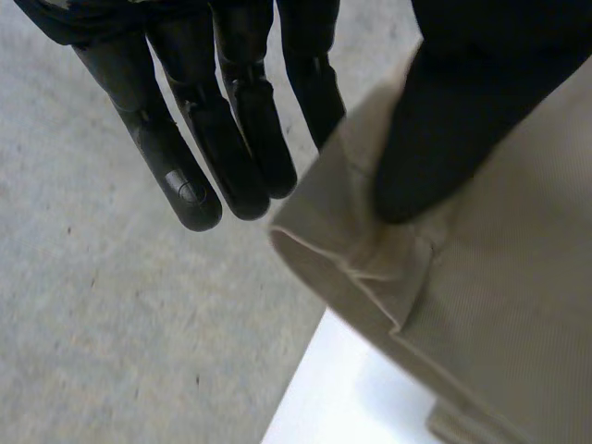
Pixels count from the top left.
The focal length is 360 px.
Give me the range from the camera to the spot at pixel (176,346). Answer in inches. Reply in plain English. The spot at pixel (176,346) has a depth from the camera of 16.6 inches.
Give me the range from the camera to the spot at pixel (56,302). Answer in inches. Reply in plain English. The spot at pixel (56,302) has a depth from the camera of 15.8 inches.
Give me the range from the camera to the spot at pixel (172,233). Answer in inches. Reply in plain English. The spot at pixel (172,233) has a depth from the camera of 17.8 inches.
